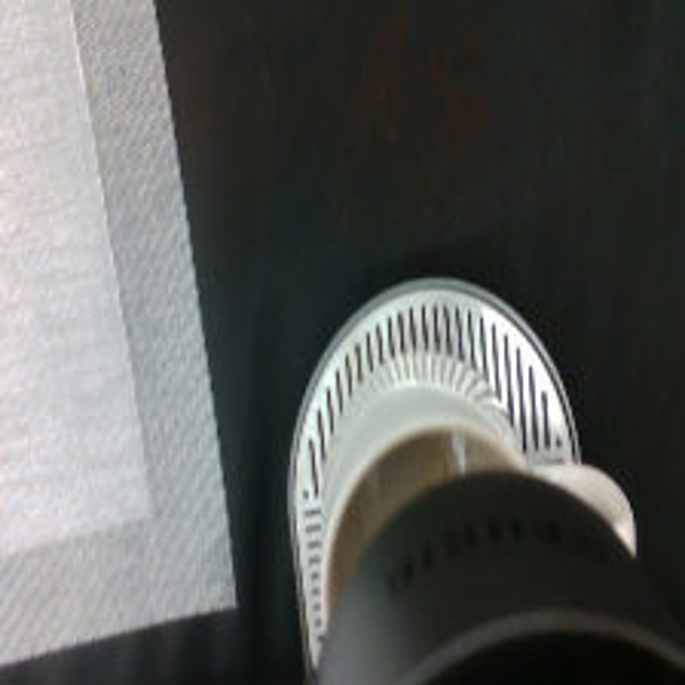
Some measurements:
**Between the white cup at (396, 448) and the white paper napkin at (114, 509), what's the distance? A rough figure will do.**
~19 cm

